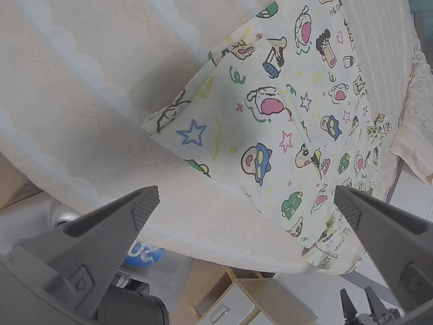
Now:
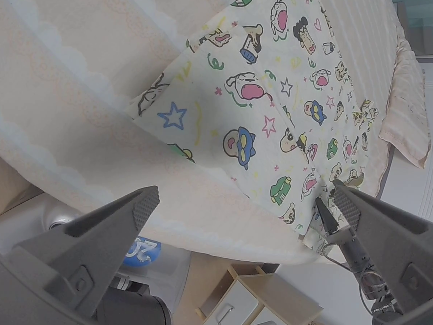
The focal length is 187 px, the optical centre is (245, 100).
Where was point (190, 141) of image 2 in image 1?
[208, 157]
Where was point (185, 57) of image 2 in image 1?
[207, 70]
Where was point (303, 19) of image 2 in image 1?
[326, 31]
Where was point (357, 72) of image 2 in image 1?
[374, 86]
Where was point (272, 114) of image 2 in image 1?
[290, 130]
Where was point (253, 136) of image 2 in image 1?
[270, 152]
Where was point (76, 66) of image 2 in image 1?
[92, 76]
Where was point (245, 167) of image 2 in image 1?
[260, 183]
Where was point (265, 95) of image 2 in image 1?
[284, 109]
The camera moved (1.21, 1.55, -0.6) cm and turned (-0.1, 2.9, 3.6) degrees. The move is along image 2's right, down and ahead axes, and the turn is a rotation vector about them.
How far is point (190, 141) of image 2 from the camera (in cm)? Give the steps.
Match in image 1: (208, 157)
Lens distortion: small
Without the rotation = (208, 157) rotated by (0.1, -2.9, -3.6) degrees = (202, 160)
Shift in y = 160 − 141 = 19 px
Pixels from centre = 160 − 100 = 60 px
Depth = (focal length × move down − pixels from centre × move ahead) ÷ shift = (187 × 1.55 − 60 × (-0.6)) ÷ 19 = (289.85 − (-36)) ÷ 19 = 325.85 ÷ 19 = 17.2 cm
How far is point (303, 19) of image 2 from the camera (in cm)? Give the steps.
Match in image 1: (326, 31)
Lens distortion: too large to triangulate
Depth by eye ≈ 27.8 cm
